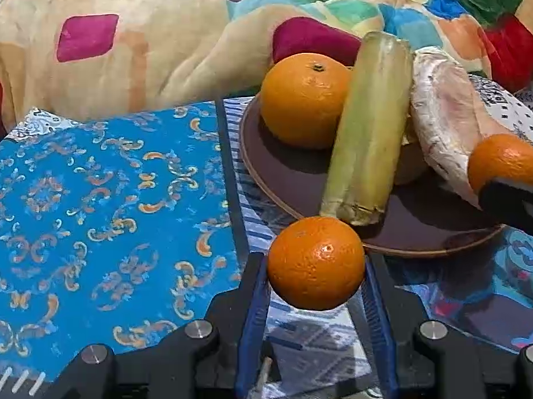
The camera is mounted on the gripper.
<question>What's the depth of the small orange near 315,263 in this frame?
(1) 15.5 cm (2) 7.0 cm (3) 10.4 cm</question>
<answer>3</answer>
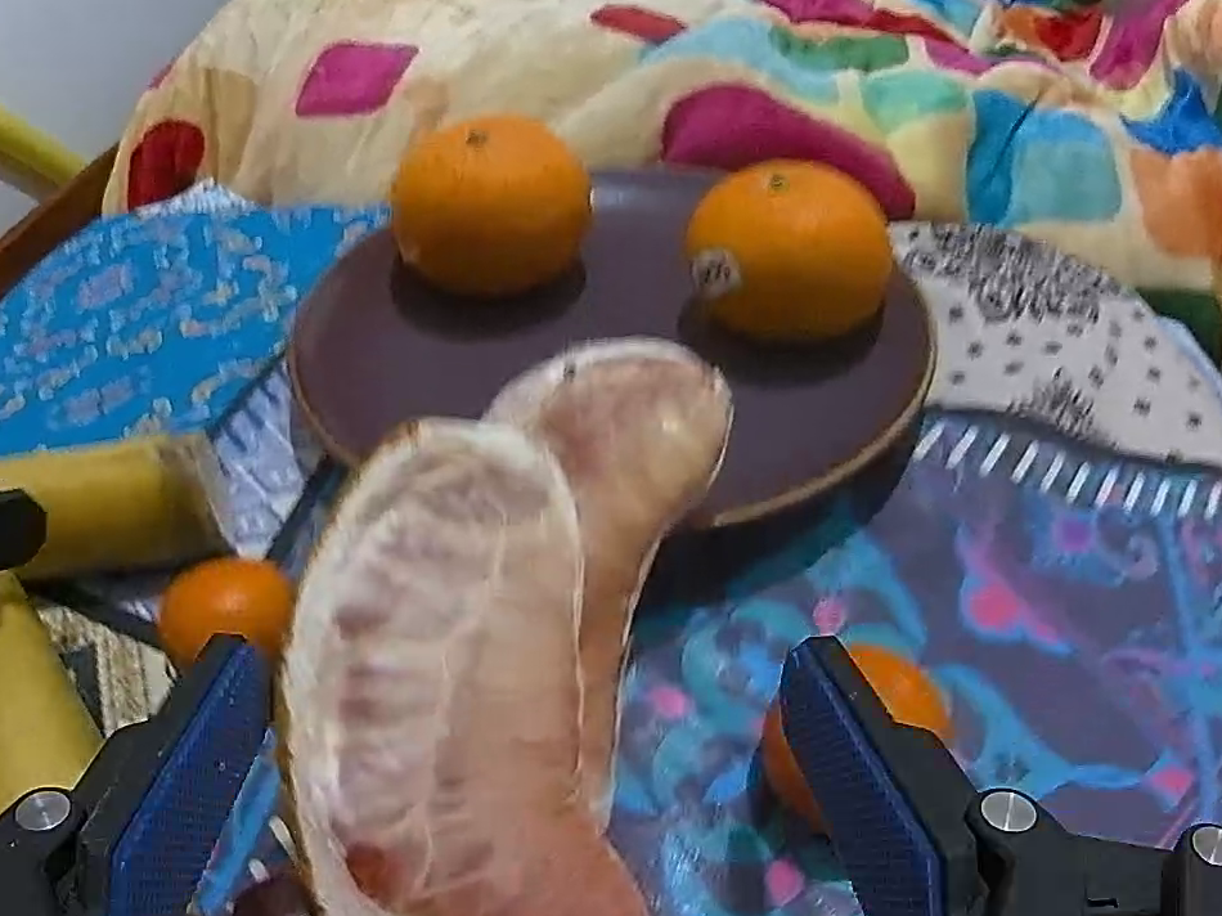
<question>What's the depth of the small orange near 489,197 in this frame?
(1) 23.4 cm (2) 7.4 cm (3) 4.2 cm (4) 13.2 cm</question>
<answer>1</answer>
